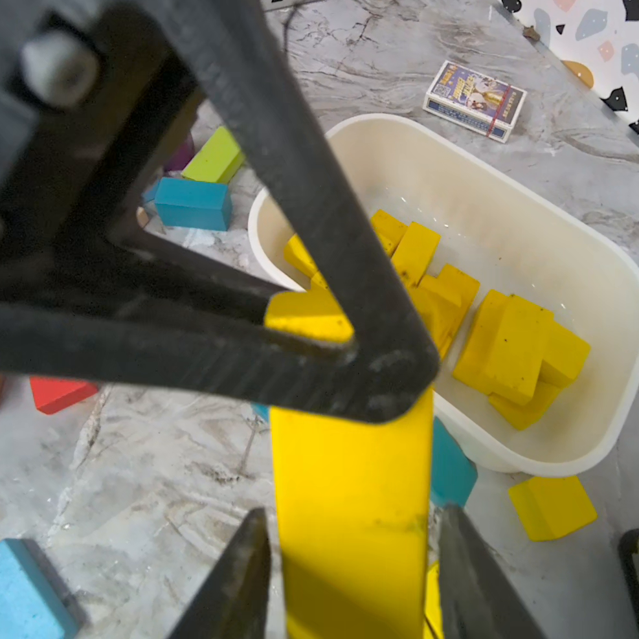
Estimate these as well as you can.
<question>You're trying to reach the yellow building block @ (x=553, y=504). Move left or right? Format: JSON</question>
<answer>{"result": "right"}</answer>
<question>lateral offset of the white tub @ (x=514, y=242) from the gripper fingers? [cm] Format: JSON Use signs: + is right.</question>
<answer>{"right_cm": 11.8}</answer>
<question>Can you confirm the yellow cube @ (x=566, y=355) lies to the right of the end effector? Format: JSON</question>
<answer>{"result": true}</answer>
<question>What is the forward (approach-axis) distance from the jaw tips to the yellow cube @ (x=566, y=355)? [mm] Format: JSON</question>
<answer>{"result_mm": 170}</answer>
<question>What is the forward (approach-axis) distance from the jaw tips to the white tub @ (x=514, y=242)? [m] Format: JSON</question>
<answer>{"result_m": 0.247}</answer>
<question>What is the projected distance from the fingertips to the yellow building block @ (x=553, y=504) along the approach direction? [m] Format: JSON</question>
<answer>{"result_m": 0.103}</answer>
